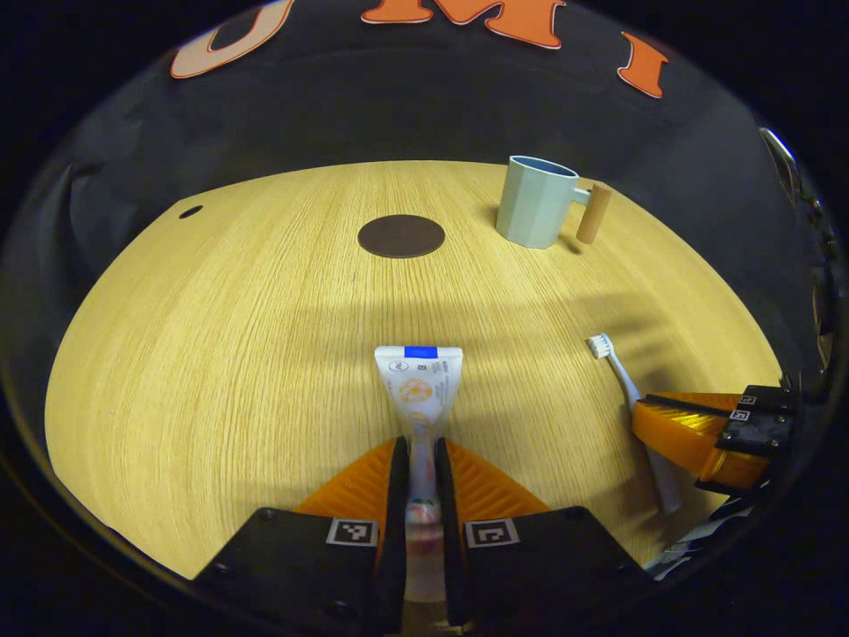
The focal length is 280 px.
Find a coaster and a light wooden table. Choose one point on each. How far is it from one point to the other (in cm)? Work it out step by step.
Coaster: pixel (401, 236), depth ≈ 27.2 cm
Light wooden table: pixel (225, 336), depth ≈ 18.7 cm
Difference in the image plane ≈ 17.6 cm
Depth difference = 27.2 - 18.7 = 8.5 cm
Distance = √(difference in the image plane² + depth difference²) = √(17.6² + 8.5²) = 19.5 cm
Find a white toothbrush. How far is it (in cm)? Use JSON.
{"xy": [622, 375], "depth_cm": 16.6}
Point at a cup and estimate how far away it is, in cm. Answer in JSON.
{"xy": [536, 200], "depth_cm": 22.1}
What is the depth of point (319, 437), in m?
0.141
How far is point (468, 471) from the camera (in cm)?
10.8
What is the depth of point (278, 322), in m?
0.197
